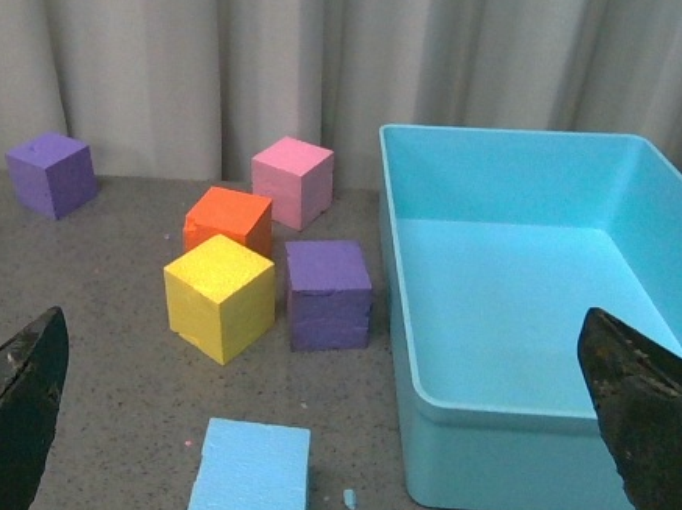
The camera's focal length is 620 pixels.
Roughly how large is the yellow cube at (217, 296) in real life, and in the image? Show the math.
Physical size ≈ 9.3 cm
Opposite edges: (175, 332), (266, 257)
Size in pixels = √((266 - 175)² + (332 - 257)²) = 118 px
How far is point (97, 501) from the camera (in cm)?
36.9
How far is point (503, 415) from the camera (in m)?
0.300
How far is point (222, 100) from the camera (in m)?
0.681
